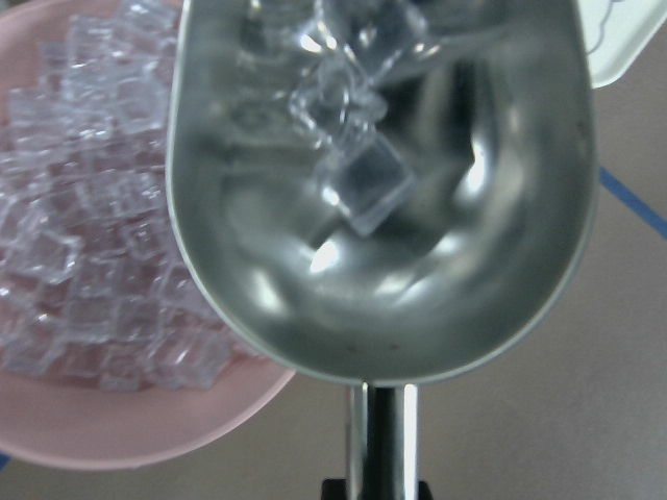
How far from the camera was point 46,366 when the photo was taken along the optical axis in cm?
23.7

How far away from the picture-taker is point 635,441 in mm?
327

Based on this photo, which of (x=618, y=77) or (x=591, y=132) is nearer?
(x=591, y=132)

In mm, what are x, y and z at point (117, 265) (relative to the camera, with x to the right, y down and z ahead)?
(-109, 8, 242)

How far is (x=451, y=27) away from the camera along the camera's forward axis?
0.148 m

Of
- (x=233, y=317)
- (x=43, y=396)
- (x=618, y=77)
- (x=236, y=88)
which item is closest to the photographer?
(x=233, y=317)

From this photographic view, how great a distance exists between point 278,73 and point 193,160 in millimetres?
39

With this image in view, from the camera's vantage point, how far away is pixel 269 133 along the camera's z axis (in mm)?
141

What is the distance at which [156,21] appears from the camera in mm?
215

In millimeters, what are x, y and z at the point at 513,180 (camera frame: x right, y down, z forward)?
(51, -19, 138)

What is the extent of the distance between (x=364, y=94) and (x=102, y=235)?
0.161m

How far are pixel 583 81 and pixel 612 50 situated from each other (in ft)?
0.714

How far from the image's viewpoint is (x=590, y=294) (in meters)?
0.325

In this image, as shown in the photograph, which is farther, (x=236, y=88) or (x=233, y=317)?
(x=236, y=88)

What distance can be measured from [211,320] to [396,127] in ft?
0.484

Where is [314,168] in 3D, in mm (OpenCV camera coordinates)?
(-6, -24, 141)

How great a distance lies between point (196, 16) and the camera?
146 mm

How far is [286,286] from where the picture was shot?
133mm

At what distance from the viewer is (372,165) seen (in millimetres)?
141

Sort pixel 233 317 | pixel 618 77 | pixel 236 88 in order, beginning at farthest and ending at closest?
pixel 618 77, pixel 236 88, pixel 233 317

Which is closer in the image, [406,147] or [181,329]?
[406,147]

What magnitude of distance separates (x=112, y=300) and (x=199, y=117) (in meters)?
0.143

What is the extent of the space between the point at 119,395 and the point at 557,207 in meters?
0.219
